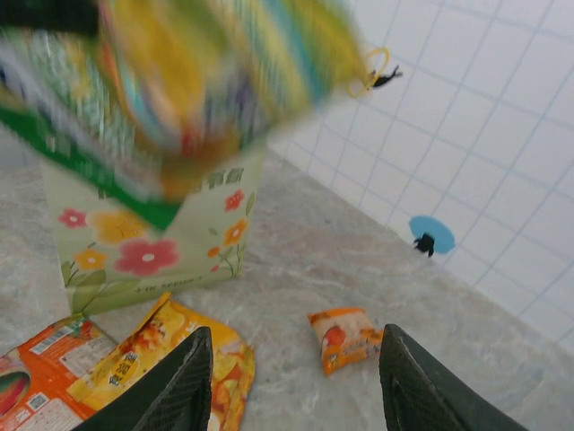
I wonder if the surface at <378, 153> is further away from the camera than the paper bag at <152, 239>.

yes

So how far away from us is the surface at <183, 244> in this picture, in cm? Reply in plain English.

Maybe 37.0cm.

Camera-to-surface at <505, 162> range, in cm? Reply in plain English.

It's about 52.6cm away.

